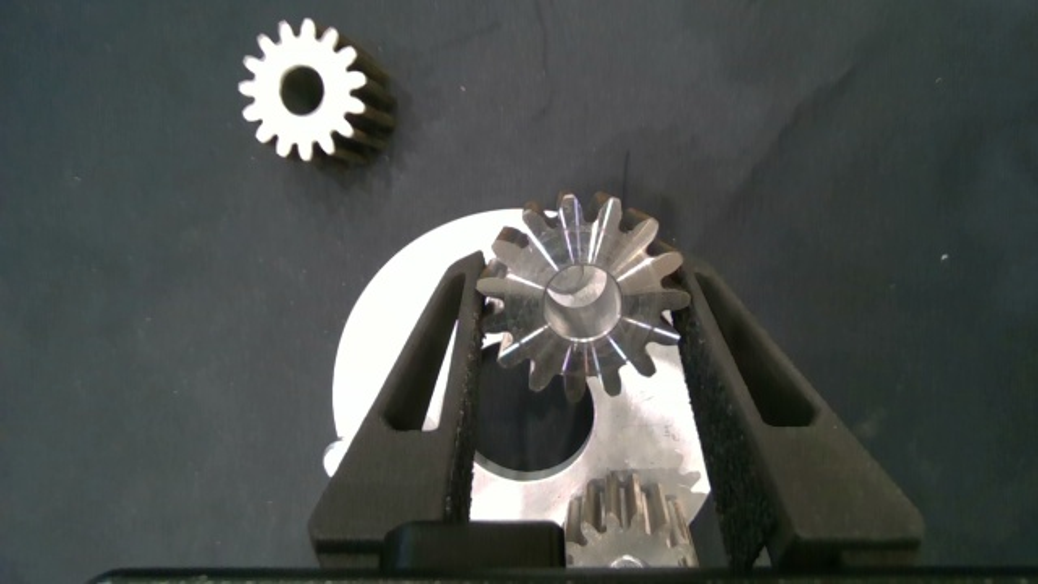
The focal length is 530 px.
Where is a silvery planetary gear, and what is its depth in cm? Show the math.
Location: (571, 281)
Opposite edges: (565, 193), (597, 375)
Apparent size = √((597 − 565)² + (375 − 193)²) = 185 px
Real size ≈ 3.7 cm
Distance from the camera = focal length × real size ÷ apparent size = 530 × 3.7 ÷ 185 = 10.6 cm
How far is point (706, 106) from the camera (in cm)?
16.9
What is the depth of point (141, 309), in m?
0.206
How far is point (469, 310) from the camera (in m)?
0.101
